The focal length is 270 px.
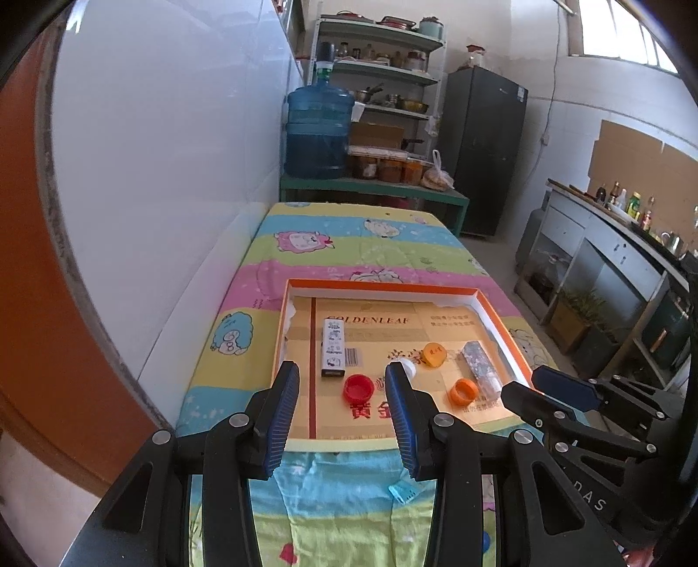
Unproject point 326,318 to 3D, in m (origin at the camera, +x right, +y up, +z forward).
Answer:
(-0.024, -0.026, 0.361)

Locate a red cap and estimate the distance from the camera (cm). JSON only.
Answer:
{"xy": [359, 389], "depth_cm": 27.0}

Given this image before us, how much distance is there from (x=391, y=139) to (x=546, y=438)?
1239mm

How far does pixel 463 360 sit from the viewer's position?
1.040ft

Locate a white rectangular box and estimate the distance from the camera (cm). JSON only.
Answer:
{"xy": [334, 347], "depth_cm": 30.1}

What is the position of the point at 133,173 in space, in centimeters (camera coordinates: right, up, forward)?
(-15.7, 9.4, 13.9)

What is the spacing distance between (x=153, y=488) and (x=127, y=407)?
156 mm

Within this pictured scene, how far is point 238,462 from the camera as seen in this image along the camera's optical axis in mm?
62

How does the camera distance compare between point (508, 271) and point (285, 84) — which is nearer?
point (285, 84)

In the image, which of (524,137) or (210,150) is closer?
(210,150)

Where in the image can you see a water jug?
(319, 131)

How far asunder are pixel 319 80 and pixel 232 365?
106.7cm

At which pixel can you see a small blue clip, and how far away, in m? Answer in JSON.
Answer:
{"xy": [404, 491], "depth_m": 0.182}

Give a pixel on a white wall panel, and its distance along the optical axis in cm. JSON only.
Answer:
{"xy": [175, 175], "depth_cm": 20.5}

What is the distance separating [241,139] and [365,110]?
1.905 meters

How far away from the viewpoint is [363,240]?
577 millimetres

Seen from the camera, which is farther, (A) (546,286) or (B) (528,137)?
(B) (528,137)

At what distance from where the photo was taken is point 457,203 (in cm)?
106.9

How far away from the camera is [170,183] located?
0.200 m

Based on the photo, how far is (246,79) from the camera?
0.342 metres

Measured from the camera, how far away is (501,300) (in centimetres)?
45.2

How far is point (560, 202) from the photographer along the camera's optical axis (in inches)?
41.14

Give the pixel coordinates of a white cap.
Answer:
[408, 369]
